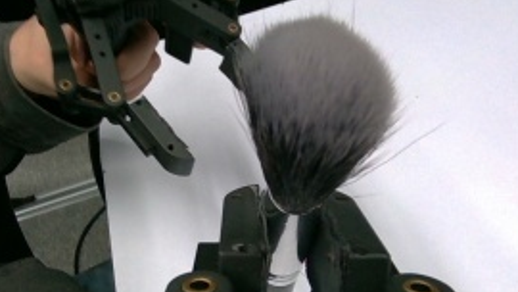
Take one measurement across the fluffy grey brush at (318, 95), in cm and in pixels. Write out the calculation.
Physical size ≈ 3.1 cm
Edge pixels: (299, 19), (342, 183)
Size in pixels = √((342 - 299)² + (183 - 19)²) = 170 px
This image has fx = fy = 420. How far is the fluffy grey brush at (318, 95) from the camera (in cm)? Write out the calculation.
Distance = focal length · physical size / size in pixels = 420 · 3.1 / 170 = 7.7 cm
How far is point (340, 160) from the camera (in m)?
0.073
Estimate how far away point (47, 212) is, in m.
1.251
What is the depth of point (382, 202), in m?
0.306
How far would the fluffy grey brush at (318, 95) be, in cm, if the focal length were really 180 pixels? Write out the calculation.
Distance = focal length · physical size / size in pixels = 180 · 3.1 / 170 = 3.3 cm
